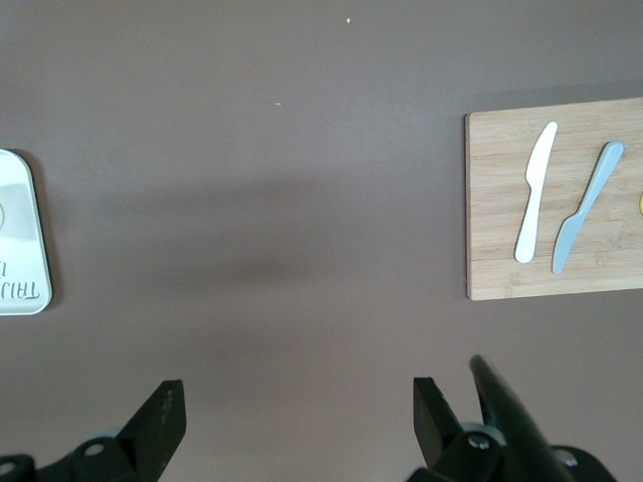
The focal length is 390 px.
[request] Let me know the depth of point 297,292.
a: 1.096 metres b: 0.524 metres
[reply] b
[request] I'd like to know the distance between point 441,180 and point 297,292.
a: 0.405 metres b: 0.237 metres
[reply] b
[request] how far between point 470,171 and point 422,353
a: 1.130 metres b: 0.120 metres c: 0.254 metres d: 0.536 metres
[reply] c
